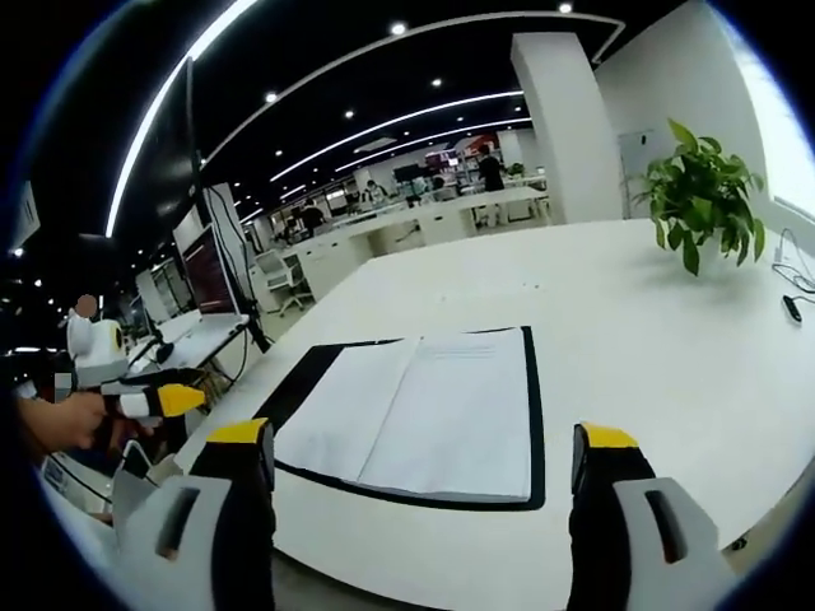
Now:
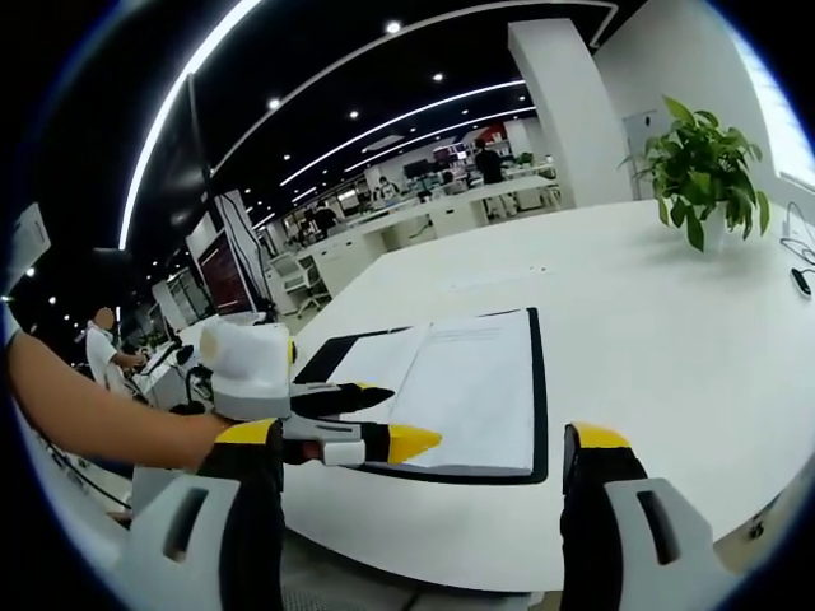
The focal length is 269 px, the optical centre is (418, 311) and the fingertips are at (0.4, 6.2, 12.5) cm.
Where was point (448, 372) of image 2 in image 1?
[441, 391]
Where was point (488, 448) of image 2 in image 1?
[483, 474]
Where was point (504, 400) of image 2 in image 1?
[500, 423]
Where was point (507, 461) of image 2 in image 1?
[503, 489]
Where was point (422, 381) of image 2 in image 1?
[413, 399]
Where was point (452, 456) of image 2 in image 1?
[447, 481]
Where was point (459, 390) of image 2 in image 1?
[452, 411]
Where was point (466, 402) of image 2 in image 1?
[460, 425]
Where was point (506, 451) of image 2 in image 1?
[503, 477]
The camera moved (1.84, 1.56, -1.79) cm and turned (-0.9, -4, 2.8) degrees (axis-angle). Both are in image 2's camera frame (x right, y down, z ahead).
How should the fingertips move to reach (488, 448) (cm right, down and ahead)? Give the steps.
In image 1: (483, 474)
Lens distortion: too large to triangulate
Depth by eye ≈ 24.3 cm
Right of the camera ≈ 7.1 cm
Down from the camera ≈ 14.0 cm
From the fingertips = (right, down, depth) - fingertips = (7.1, 14.0, 24.3) - (0.4, 6.2, 12.5) = (6.7, 7.8, 11.8) cm
Between the fingers? no
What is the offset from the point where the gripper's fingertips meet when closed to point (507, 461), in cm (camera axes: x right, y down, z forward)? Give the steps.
In image 1: (503, 489)
Lens distortion: too large to triangulate
Depth by eye ≈ 22.1 cm
Right of the camera ≈ 8.6 cm
Down from the camera ≈ 14.5 cm
From the fingertips = (right, down, depth) - fingertips = (8.6, 14.5, 22.1) - (0.4, 6.2, 12.5) = (8.2, 8.3, 9.6) cm
Between the fingers? no
